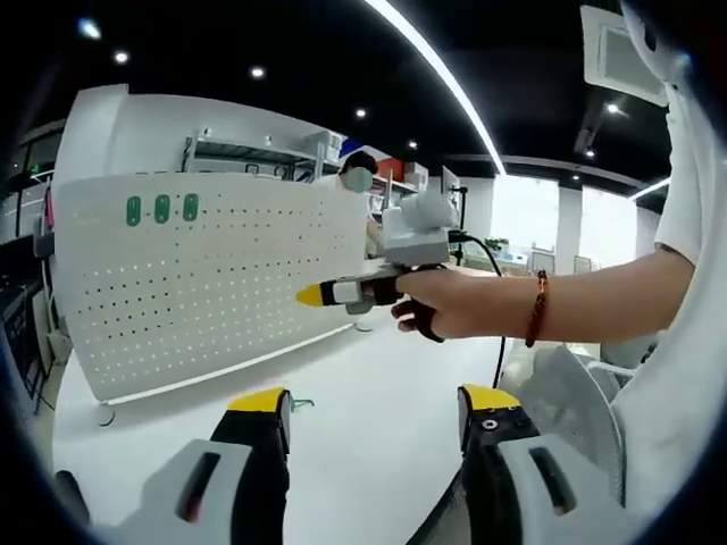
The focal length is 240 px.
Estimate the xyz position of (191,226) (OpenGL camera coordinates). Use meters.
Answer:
(-0.286, 0.083, -0.302)

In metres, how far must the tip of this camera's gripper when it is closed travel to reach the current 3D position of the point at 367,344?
0.475

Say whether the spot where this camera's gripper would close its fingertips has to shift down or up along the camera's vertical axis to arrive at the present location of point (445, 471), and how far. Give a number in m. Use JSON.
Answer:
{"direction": "down", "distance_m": 0.203}

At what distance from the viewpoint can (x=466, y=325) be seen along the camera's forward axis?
0.205 metres

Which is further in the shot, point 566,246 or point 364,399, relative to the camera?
point 566,246

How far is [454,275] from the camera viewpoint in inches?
8.43

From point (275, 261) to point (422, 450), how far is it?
419 mm

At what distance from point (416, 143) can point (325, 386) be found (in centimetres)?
516.6

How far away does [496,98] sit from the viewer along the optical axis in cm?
229.2

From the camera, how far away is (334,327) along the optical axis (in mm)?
633

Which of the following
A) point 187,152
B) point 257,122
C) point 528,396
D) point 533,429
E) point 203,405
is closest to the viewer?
point 533,429

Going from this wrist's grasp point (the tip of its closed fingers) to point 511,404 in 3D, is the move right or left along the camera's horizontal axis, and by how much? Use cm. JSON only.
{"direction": "right", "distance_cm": 6.6}

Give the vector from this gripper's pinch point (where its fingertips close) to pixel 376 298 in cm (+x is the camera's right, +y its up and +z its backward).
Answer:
(1.0, 3.0, -12.5)

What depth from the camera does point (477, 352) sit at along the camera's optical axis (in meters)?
0.555

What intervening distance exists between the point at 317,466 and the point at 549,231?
19.878 ft

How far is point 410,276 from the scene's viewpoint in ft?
0.749

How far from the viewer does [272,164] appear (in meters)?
2.685

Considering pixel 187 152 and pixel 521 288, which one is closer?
pixel 521 288

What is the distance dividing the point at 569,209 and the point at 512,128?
2.573 metres

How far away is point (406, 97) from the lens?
2.718 m

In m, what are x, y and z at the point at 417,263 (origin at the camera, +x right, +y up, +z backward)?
(0.046, 0.014, -0.227)

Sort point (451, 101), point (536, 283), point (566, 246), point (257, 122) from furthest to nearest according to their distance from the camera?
point (566, 246) > point (451, 101) > point (257, 122) > point (536, 283)

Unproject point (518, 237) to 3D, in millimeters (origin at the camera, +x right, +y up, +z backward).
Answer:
(3469, 939, -4765)

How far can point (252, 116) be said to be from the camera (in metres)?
2.256

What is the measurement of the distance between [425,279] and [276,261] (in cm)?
33.4

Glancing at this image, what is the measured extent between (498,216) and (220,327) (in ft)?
19.260

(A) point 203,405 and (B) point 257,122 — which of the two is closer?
(A) point 203,405
